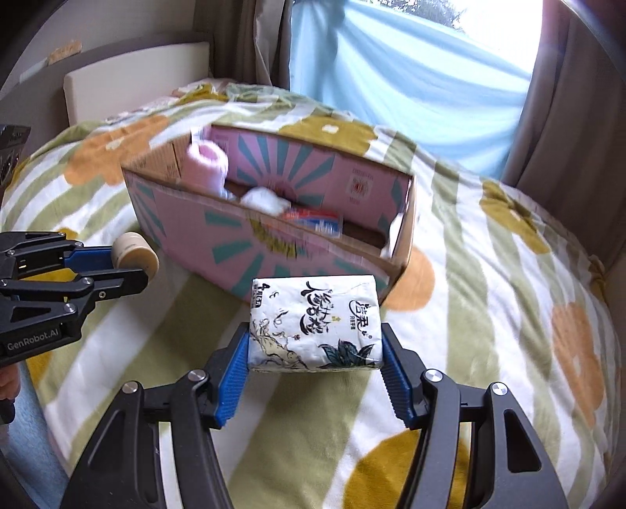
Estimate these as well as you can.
Input: Width of the white tissue pack at (322, 322) please.
A: 35 millimetres
B: 60 millimetres
Output: B: 60 millimetres
Input: closest to cam between the box at (229, 242) and the pink roll?
A: the pink roll
B: the box
Output: B: the box
